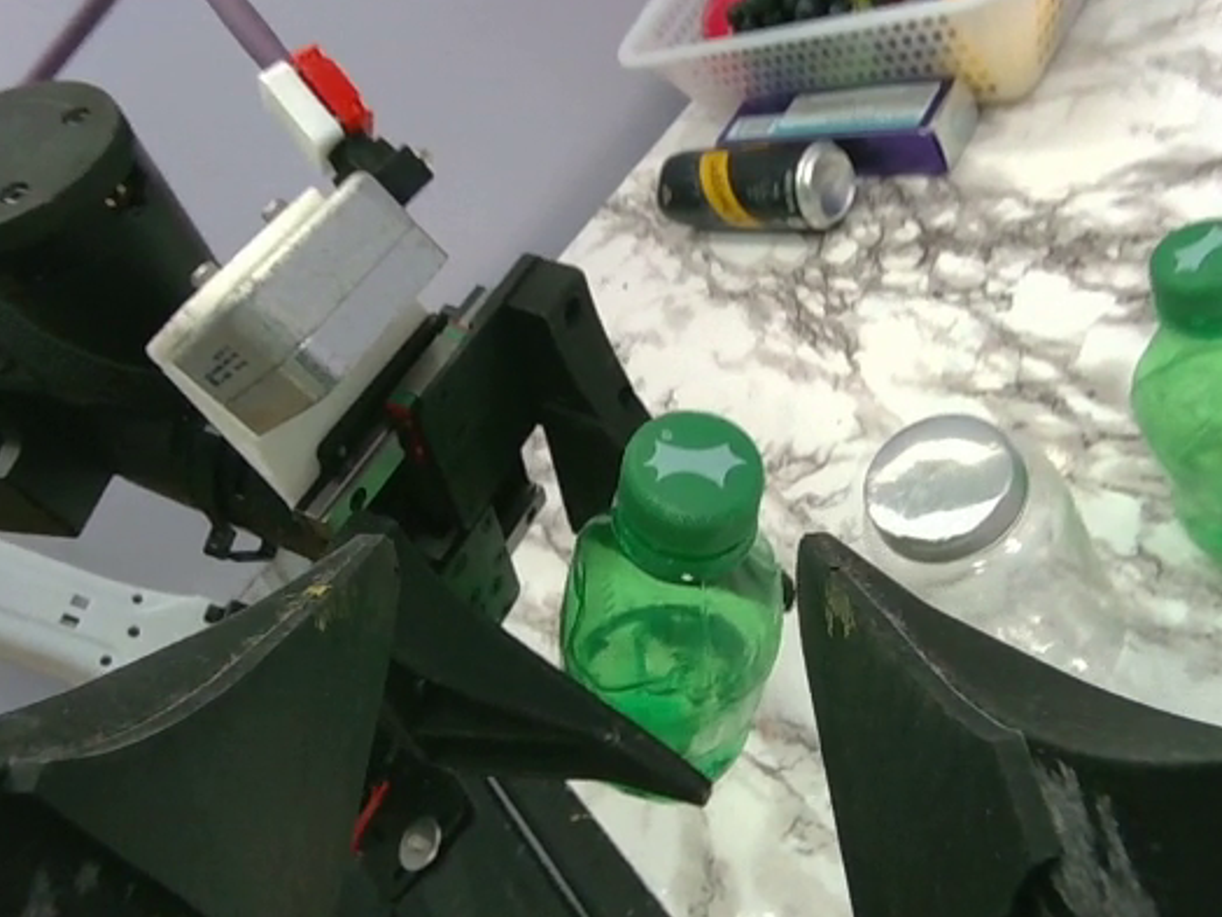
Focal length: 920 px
Between the small cap at (947, 479) and the yellow label at (721, 197), the one more in the foreground is the small cap.
From the lens, the green cap at (1213, 281) is about 26 cm away.
The real-world width of the small cap at (947, 479) is close to 5 cm.
